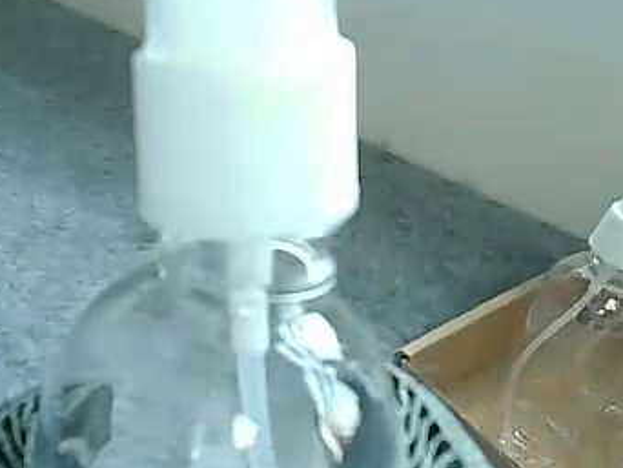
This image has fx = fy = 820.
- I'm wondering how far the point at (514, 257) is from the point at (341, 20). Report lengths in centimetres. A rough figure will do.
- Roughly 19 cm
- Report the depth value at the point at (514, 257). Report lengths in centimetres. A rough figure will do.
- Roughly 49 cm
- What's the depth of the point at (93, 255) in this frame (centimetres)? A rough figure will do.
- Roughly 42 cm
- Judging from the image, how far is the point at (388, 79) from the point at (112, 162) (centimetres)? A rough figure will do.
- Roughly 19 cm
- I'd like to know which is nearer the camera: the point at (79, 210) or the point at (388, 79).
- The point at (79, 210)
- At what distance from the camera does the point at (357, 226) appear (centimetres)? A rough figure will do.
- Roughly 49 cm
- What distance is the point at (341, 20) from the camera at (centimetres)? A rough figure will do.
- Roughly 54 cm
